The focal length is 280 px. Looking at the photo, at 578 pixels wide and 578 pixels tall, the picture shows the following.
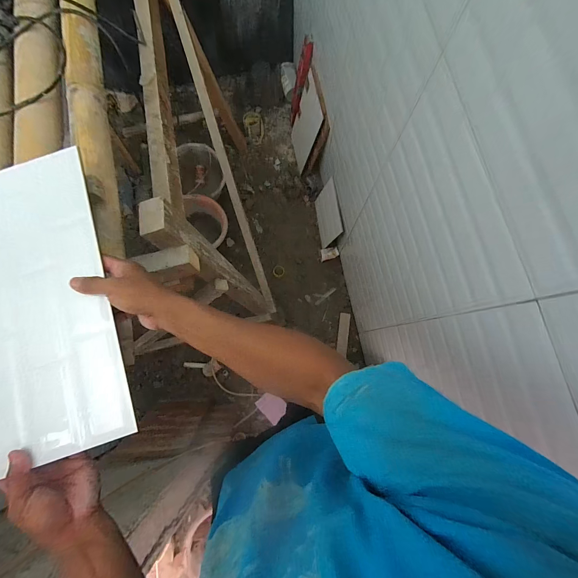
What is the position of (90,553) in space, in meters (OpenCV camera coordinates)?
(-0.217, 0.290, 0.309)

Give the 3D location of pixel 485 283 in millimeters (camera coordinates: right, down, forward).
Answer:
(309, -9, 445)

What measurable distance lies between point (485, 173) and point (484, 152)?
1.11 inches

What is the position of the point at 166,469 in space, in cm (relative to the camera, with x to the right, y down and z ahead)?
(-36.5, 54.1, 84.3)

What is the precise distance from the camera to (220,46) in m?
1.459

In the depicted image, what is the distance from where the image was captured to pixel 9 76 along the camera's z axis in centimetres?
54.4

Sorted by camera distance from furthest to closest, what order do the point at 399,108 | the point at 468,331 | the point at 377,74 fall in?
the point at 377,74 → the point at 399,108 → the point at 468,331

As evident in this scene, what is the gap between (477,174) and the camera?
1.369ft

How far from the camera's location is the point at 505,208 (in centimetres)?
38.1

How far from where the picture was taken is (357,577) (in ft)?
0.541

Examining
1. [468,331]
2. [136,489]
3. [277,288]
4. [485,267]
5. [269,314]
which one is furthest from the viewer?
[277,288]

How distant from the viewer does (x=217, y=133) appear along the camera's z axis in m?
0.874

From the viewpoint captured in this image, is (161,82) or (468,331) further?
(161,82)

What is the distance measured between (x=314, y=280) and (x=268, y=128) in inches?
34.04

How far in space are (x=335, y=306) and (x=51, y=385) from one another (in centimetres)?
112.7

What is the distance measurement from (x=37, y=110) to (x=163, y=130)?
8.28 inches

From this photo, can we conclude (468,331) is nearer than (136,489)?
Yes

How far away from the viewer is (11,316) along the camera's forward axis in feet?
1.178

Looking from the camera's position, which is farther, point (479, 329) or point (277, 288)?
point (277, 288)

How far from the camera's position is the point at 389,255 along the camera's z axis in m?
0.795

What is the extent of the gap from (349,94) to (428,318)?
0.704 m

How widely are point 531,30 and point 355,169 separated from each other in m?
0.638

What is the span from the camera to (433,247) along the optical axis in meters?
0.572
